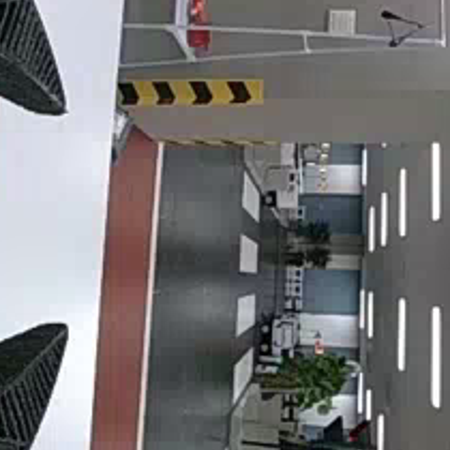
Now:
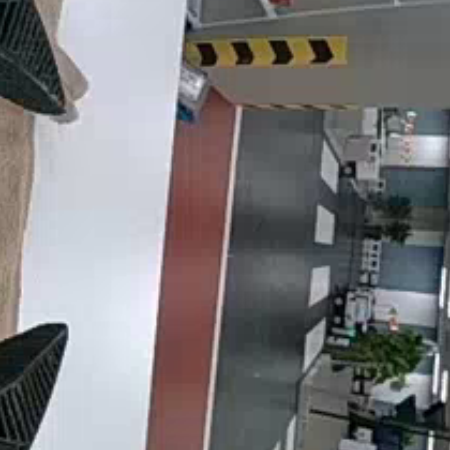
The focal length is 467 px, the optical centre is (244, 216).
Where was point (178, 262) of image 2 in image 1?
[103, 300]
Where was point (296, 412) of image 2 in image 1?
[228, 445]
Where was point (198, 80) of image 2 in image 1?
[119, 119]
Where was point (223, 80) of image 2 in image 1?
[145, 118]
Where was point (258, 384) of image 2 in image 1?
[188, 420]
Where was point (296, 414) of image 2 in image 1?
[228, 447]
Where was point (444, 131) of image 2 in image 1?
[356, 160]
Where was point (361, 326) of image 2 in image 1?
[287, 352]
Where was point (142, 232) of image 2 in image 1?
[79, 286]
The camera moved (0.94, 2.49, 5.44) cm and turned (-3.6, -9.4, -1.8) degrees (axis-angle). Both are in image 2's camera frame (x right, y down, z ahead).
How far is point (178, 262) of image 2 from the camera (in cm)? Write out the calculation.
Same point in image 1: (103, 300)
Lens distortion: small
Corrected for the turn = (103, 300) rotated by (3.6, 9.4, 1.8) degrees = (182, 264)
Shift in x = 182 - 178 = 4 px, too small to triangulate
Depth ≈ 258.4 cm
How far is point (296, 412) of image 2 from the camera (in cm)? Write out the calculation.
Same point in image 1: (228, 445)
Lens distortion: small
Corrected for the turn = (228, 445) rotated by (3.6, 9.4, 1.8) degrees = (298, 412)
Shift in x = 298 - 296 = 2 px, too small to triangulate
Depth ≈ 598.6 cm
